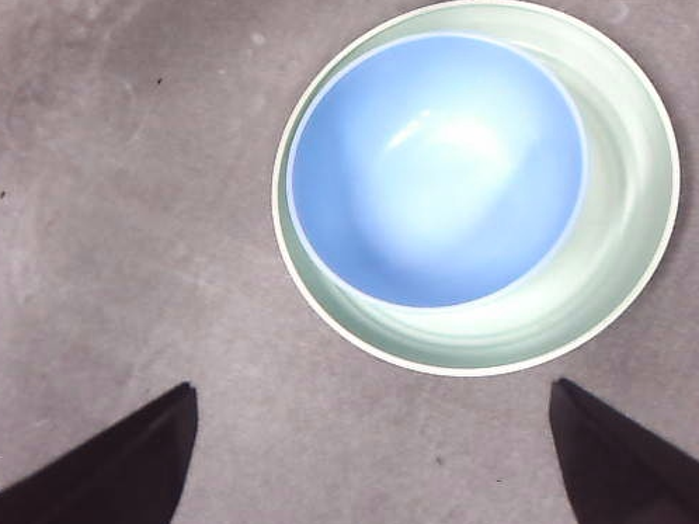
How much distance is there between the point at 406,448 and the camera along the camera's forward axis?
31.3 cm

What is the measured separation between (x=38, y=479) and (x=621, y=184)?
0.299m

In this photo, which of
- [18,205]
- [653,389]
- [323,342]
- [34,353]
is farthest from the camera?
[18,205]

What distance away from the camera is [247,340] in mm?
347

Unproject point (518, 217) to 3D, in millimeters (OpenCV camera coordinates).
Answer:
(87, -23, 323)

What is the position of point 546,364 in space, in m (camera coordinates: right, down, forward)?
(0.097, 0.050, 0.308)

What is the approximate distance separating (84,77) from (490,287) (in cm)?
29.7

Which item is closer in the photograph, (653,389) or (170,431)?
(170,431)

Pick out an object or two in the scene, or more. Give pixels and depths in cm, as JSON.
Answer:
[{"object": "bowl", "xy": [435, 166], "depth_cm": 34.8}]

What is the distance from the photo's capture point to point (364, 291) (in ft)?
0.981

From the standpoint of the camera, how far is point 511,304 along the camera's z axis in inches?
12.44

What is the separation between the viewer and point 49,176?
1.323 ft

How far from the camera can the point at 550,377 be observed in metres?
0.306

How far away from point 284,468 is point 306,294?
8.8 cm

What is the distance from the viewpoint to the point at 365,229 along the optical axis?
0.342 meters

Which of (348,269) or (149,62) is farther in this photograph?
(149,62)

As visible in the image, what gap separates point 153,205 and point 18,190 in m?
0.094

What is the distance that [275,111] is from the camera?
0.382m
